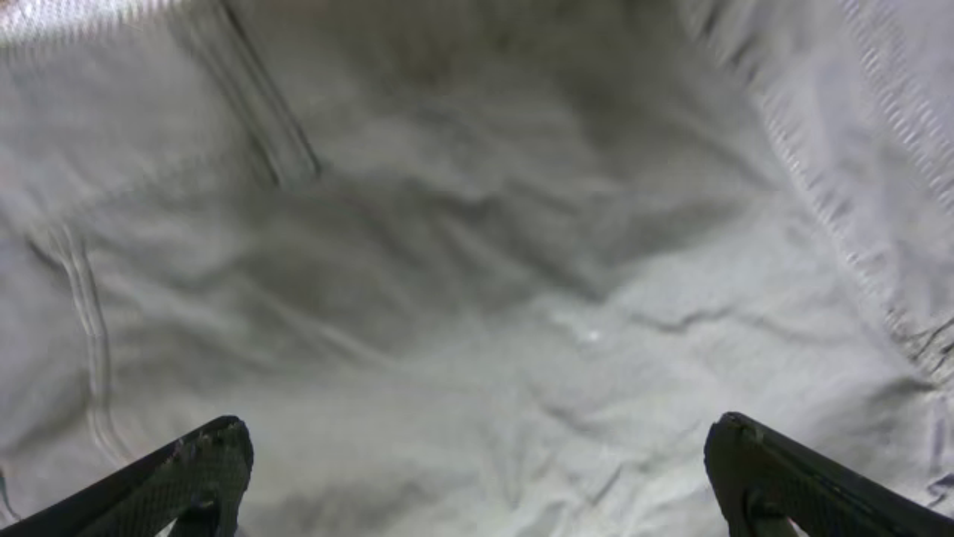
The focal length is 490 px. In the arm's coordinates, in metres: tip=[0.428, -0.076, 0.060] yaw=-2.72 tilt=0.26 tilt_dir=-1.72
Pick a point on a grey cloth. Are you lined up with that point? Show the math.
Grey cloth: at (425, 230)
Where the gripper would land: (450, 321)
Error right in the picture ~ -0.008 m
Error up in the picture ~ 0.031 m
Picture right, in the arm's axes = (cos(yaw), sin(yaw)) = (cos(-2.72), sin(-2.72)) = (-0.912, -0.409)
Picture up, in the arm's axes = (-sin(yaw), cos(yaw)) = (0.409, -0.912)
Move = error right * picture right + error up * picture up = -0.008 * (-0.912, -0.409) + 0.031 * (0.409, -0.912) = (0.020, -0.025) m
New position = tip + move = (0.428, -0.076) + (0.020, -0.025) = (0.448, -0.101) m
Distance to move = sqrt(0.020**2 + (-0.025)**2) = 0.032 m
Lined up (within 0.02 m)? 0.032 >= 0.02, so no
